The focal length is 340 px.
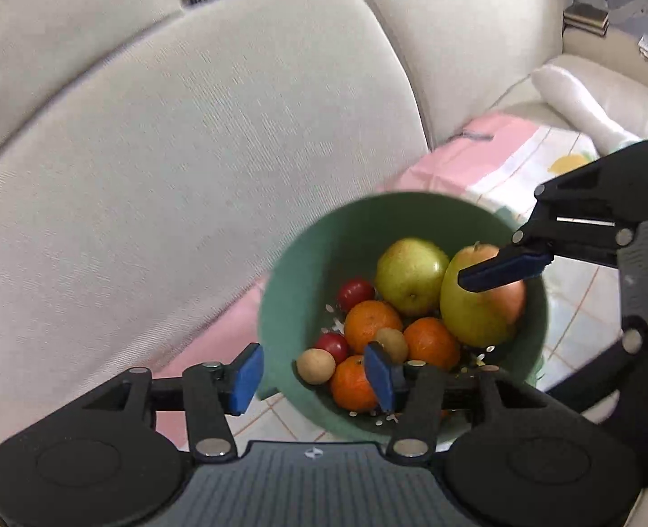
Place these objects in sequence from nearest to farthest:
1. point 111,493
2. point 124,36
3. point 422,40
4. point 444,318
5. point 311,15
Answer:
point 111,493 < point 444,318 < point 124,36 < point 311,15 < point 422,40

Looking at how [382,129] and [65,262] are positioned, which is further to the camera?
[382,129]

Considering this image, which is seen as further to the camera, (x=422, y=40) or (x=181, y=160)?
(x=422, y=40)

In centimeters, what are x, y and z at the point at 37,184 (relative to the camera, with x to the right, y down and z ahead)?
(-29.6, -8.4, 24.5)

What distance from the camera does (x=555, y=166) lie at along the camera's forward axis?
338mm

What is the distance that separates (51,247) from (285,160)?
0.915 ft

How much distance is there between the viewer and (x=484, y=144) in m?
0.400

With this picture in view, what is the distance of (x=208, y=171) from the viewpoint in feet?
1.073

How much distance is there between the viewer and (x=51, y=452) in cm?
4.2

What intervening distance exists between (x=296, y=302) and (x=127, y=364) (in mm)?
244

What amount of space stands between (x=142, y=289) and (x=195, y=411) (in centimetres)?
30.2

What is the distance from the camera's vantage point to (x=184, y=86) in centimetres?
29.5

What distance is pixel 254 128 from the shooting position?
337mm

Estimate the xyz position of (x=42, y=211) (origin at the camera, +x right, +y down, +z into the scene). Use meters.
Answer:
(-0.290, -0.056, 0.252)

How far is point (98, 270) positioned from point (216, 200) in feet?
0.490

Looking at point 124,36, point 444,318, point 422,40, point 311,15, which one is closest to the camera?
point 444,318

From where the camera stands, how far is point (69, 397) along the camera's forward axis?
0.308 m

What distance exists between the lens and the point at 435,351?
0.687ft

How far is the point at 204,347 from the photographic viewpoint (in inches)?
12.56

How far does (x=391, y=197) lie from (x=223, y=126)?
0.625 ft

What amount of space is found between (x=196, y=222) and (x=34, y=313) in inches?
8.64

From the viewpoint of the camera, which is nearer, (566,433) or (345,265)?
(566,433)

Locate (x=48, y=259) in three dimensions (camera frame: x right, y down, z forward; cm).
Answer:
(-28.7, -0.6, 26.3)
